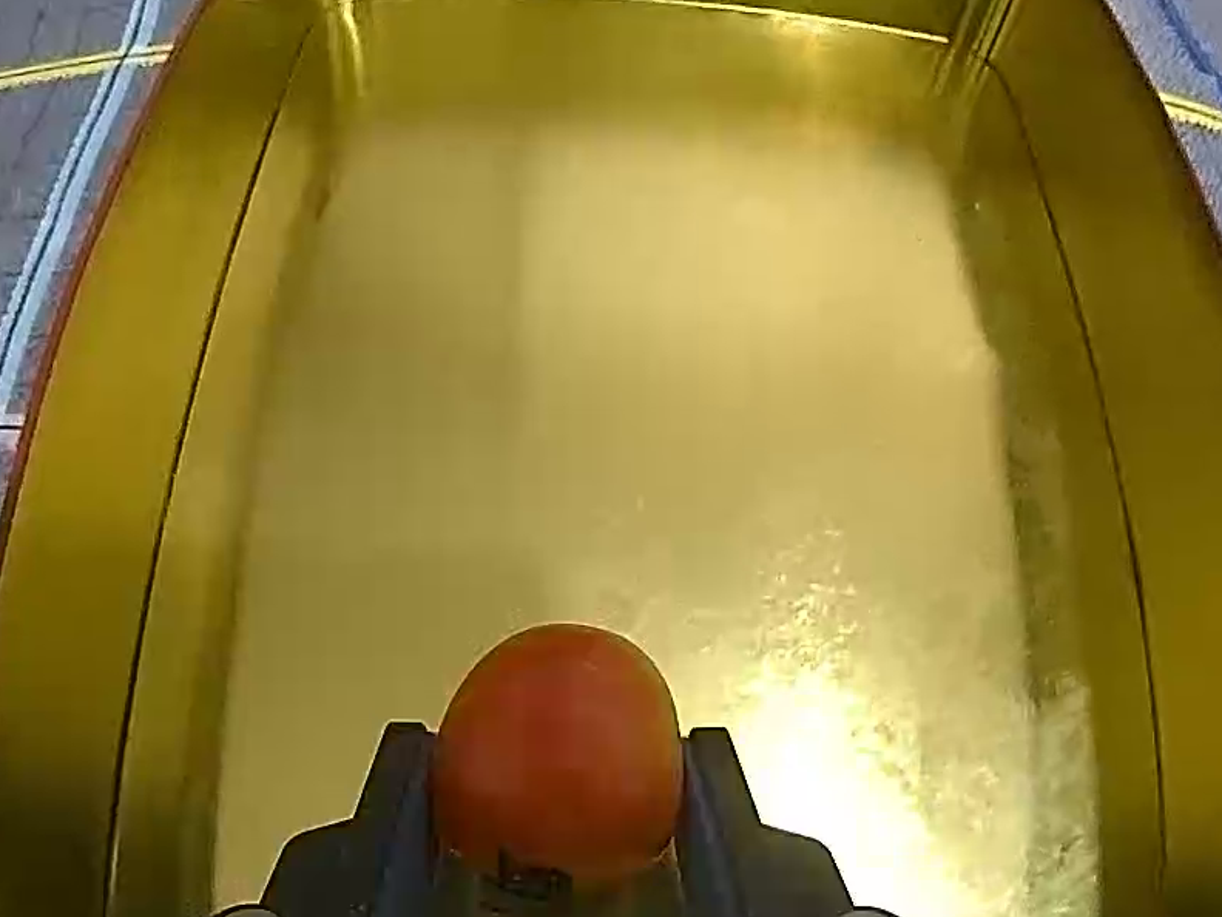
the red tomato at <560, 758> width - 30 millimetres
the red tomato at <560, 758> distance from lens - 108 millimetres
